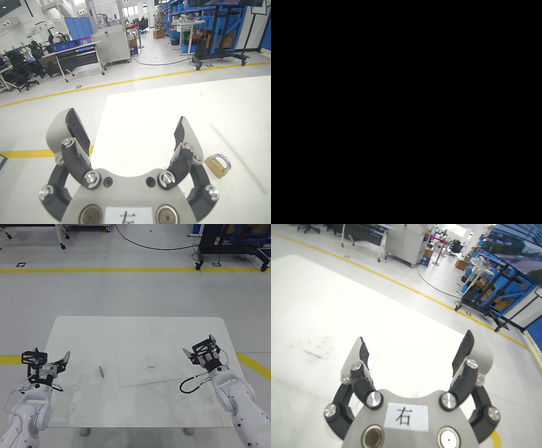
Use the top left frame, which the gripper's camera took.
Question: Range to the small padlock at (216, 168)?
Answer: about 0.21 meters

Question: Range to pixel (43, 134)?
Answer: about 1.47 meters

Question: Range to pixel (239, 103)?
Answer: about 0.34 meters

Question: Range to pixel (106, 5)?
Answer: about 2.47 meters

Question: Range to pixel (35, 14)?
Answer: about 4.71 meters

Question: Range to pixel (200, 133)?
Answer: about 0.29 meters

